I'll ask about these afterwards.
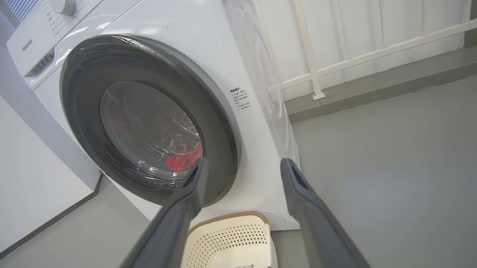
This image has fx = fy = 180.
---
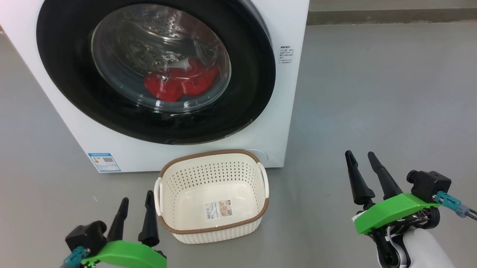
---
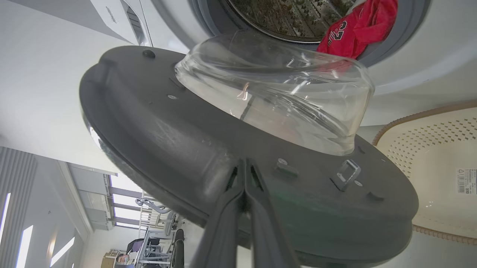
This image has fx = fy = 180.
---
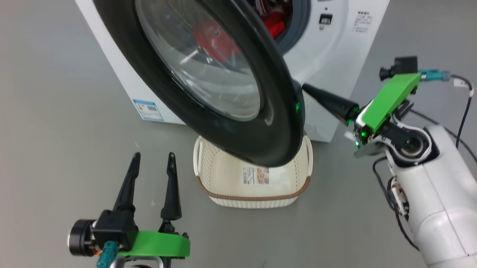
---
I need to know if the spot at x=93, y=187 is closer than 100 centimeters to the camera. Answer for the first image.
no
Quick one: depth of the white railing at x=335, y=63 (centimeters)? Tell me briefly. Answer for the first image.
Roughly 118.9 centimeters from the viewpoint.
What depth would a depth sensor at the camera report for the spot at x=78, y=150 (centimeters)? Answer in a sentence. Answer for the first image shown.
The camera is 180.3 centimeters from the spot at x=78, y=150.
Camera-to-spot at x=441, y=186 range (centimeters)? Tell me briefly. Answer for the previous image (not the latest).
Around 35.9 centimeters.
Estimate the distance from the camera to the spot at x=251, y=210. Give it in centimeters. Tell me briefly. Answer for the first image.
Roughly 58.1 centimeters.
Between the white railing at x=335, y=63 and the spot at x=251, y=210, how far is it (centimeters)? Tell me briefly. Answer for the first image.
~114.3 centimeters
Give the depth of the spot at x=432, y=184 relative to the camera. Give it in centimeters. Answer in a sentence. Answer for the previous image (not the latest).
The camera is 36.2 centimeters from the spot at x=432, y=184.
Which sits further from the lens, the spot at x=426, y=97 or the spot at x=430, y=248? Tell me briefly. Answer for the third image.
Looks like the spot at x=430, y=248.
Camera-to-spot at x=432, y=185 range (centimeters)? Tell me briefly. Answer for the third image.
36.1 centimeters.
